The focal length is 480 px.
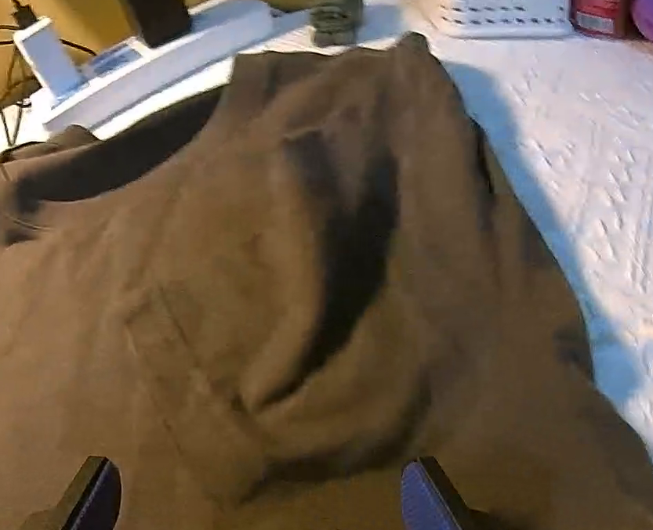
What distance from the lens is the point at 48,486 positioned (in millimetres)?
142

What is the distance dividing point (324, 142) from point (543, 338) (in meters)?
0.123

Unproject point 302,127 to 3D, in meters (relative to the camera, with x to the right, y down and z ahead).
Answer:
(-0.010, -0.071, 0.239)

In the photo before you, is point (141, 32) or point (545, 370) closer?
point (545, 370)

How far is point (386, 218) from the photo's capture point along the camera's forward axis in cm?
19.0

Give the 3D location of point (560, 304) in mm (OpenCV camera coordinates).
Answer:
(77, 10, 145)

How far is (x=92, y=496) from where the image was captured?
8.0 centimetres

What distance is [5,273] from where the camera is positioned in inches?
8.61

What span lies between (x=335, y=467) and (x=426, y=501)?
0.158 ft

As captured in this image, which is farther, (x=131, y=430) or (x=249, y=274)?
(x=249, y=274)

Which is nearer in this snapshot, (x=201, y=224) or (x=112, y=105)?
(x=201, y=224)

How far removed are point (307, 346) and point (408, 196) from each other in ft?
0.258

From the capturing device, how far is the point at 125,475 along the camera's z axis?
14.3cm

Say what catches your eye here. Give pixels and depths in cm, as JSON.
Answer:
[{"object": "dark olive-brown t-shirt", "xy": [231, 291], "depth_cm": 18.4}]

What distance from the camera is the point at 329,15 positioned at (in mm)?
292

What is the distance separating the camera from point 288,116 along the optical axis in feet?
0.809

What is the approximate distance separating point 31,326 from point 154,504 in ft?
0.369

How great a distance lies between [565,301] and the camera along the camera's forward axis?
14.5cm
